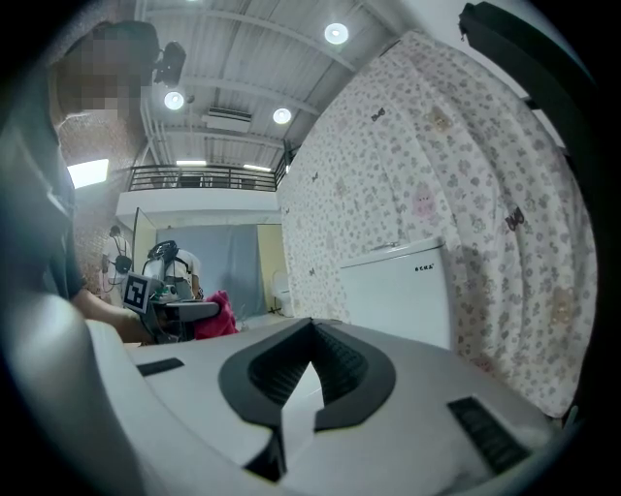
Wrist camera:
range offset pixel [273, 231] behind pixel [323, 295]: 1.8 m
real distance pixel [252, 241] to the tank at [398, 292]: 2.6 m
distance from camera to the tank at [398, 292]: 0.4 m
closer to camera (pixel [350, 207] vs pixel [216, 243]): Pixel [350, 207]
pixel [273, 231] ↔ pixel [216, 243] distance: 1.1 m
